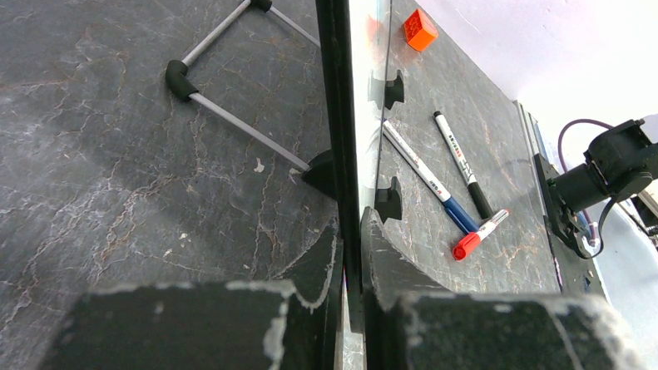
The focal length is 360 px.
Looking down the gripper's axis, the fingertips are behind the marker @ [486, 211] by 12.8 centimeters.
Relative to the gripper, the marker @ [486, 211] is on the right.
